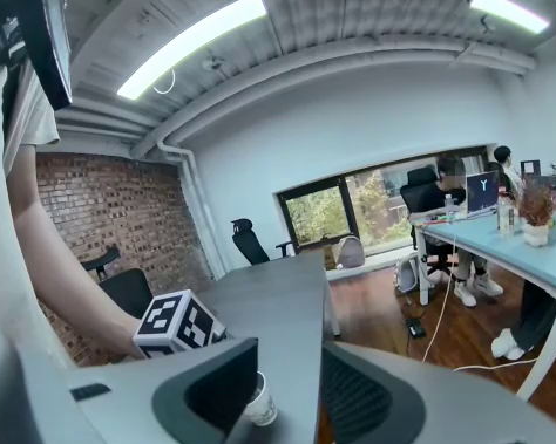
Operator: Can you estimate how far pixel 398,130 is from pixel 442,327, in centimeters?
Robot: 208.4 centimeters
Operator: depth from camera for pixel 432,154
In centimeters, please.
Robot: 177.5 centimeters
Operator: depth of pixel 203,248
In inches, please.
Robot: 99.4 inches
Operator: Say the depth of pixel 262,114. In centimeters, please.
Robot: 209.1 centimeters
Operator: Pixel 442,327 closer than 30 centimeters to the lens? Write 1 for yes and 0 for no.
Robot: 0
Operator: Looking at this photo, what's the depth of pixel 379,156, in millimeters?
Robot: 1872 millimeters
